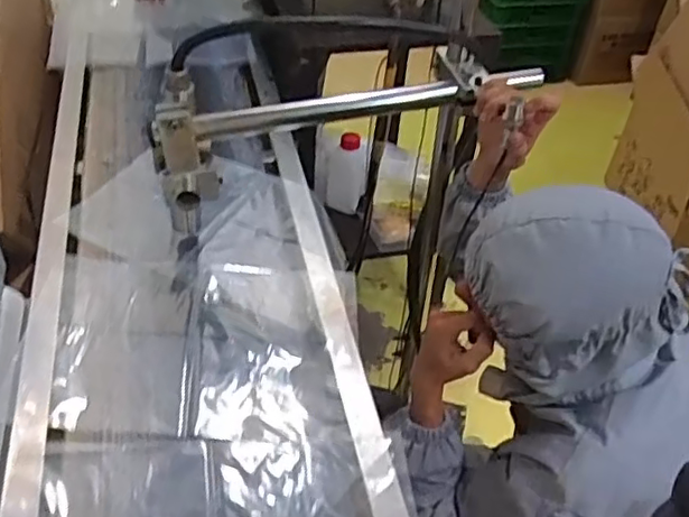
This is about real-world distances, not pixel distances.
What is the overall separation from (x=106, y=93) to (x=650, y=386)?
99.7 centimetres

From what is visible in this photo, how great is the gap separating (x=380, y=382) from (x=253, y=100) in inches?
29.58

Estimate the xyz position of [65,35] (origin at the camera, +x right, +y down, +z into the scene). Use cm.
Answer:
(-57.7, -46.0, 138.3)

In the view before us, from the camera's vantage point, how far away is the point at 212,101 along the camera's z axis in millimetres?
1435

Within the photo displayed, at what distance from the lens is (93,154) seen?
1113 millimetres

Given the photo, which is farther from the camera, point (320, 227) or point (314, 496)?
point (320, 227)

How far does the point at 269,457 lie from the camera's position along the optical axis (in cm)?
73.1

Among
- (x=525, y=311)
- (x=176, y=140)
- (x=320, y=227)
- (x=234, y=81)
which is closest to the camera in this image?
(x=525, y=311)

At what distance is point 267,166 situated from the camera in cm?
114.4

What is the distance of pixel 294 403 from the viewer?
78.0 cm

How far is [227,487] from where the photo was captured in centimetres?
70.5

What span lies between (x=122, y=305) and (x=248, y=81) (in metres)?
0.688

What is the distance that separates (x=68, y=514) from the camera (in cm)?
65.5

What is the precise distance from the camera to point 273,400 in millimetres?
780

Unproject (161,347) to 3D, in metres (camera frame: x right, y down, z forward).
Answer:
(-0.230, 0.111, 0.837)

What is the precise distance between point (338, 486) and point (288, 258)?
1.182 feet

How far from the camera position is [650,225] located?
2.144 ft

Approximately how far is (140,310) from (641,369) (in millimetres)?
609

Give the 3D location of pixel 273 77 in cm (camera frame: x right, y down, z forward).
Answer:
(-14.7, -37.1, 139.8)

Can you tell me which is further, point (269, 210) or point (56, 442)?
point (269, 210)

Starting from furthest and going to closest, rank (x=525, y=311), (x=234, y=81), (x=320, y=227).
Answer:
(x=234, y=81), (x=320, y=227), (x=525, y=311)

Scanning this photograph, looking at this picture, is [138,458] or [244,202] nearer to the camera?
[138,458]

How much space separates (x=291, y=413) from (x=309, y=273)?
238 millimetres
